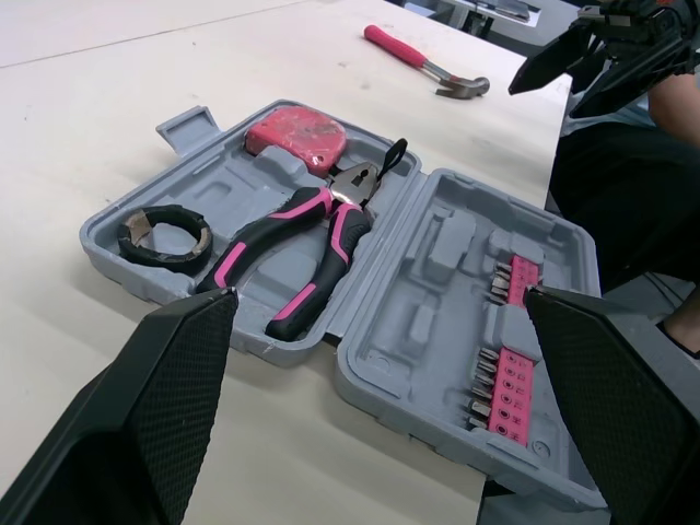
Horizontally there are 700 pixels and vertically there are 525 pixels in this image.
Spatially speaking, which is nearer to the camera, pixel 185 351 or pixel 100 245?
pixel 185 351

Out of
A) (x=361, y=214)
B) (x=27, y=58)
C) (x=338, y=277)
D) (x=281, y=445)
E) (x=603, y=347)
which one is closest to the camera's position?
(x=603, y=347)

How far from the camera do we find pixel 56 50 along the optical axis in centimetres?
34.3

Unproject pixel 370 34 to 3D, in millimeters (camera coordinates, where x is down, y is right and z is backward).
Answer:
(-304, 29, -556)

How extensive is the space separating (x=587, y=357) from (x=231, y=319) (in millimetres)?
72

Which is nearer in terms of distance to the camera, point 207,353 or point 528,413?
point 207,353

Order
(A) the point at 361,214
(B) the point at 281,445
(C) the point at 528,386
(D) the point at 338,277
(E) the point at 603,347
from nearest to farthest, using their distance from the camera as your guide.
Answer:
(E) the point at 603,347, (B) the point at 281,445, (C) the point at 528,386, (D) the point at 338,277, (A) the point at 361,214

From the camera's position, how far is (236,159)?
0.27 meters

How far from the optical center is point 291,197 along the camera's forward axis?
0.25 meters

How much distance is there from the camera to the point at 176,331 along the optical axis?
0.231 feet

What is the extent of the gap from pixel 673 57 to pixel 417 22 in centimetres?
51.2

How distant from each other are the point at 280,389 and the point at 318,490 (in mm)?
43

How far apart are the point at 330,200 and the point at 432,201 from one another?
7.8 centimetres

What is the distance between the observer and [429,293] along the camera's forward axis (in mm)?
229

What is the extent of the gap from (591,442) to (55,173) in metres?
0.28

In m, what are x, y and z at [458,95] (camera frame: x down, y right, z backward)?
(-0.195, 0.127, -0.488)

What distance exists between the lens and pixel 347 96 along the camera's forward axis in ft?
1.36

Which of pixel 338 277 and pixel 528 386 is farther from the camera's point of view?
pixel 338 277

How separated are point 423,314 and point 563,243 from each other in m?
0.14

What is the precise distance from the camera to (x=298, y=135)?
291mm

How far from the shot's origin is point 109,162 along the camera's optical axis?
0.26 metres

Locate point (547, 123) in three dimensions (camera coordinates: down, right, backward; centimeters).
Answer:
(-17.1, 23.9, -50.7)

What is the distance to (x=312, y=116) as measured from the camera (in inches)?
12.24
